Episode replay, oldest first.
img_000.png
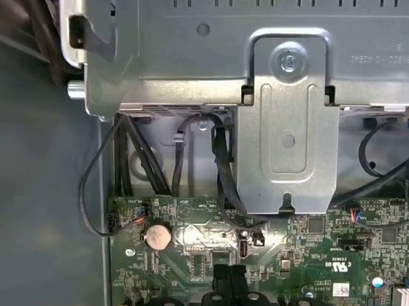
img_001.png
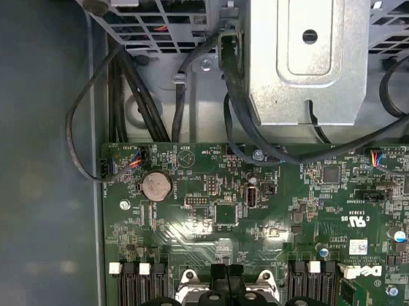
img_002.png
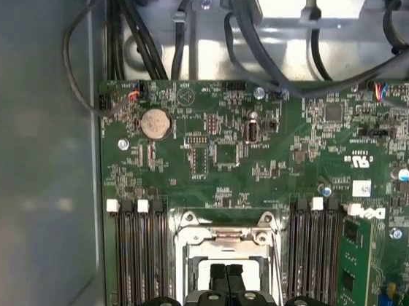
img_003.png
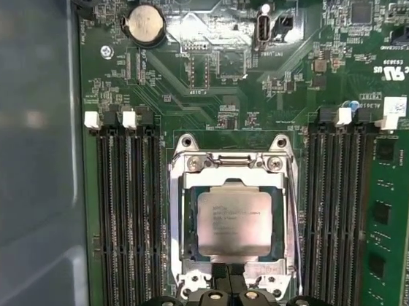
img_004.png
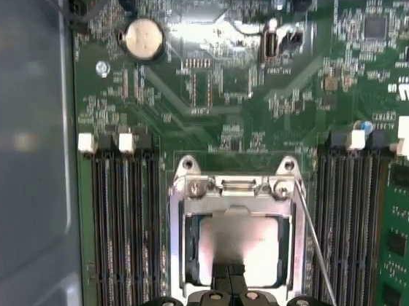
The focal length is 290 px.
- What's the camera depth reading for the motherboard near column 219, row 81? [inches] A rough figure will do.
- 6 inches
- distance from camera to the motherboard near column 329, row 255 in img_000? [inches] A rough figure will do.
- 9 inches
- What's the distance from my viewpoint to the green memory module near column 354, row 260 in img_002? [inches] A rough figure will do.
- 7 inches
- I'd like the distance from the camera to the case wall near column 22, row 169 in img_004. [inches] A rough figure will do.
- 5 inches
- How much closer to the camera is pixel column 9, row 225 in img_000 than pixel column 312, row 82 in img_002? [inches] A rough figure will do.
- 3 inches
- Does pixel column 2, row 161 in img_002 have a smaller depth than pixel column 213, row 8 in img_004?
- yep
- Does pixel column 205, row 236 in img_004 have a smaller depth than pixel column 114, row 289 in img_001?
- yep
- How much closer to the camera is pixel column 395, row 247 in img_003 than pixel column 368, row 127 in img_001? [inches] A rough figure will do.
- 3 inches
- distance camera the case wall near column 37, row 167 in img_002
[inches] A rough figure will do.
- 5 inches
